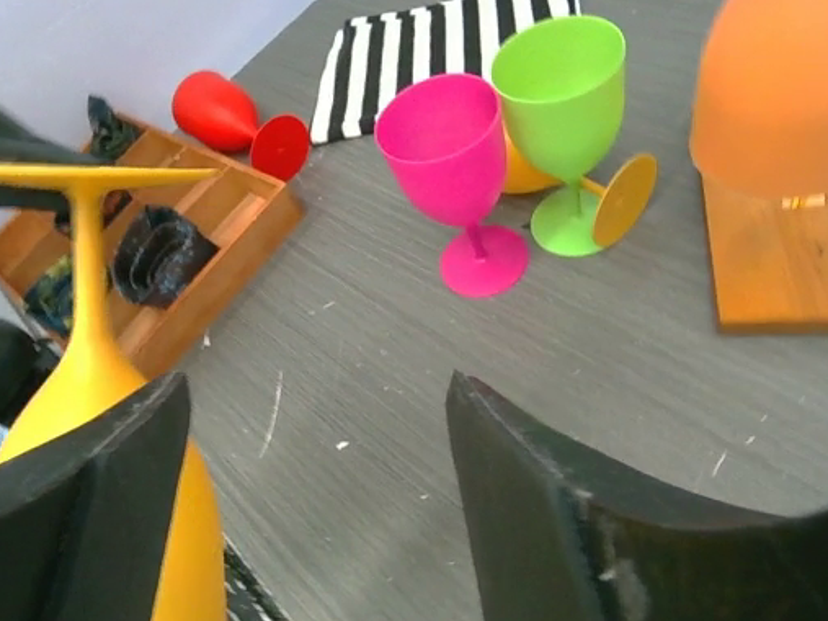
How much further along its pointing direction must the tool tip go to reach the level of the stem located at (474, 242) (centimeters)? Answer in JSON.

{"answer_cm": 29.8}

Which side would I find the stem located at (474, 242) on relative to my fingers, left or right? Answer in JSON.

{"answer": "right"}

